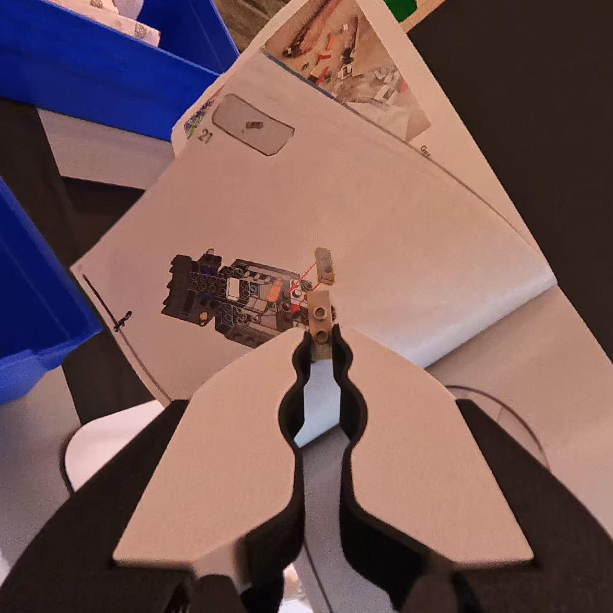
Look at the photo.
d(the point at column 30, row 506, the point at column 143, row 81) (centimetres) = 37.5
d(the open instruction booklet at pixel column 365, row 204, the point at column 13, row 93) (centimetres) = 39.1
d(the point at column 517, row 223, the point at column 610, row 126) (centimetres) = 4.3
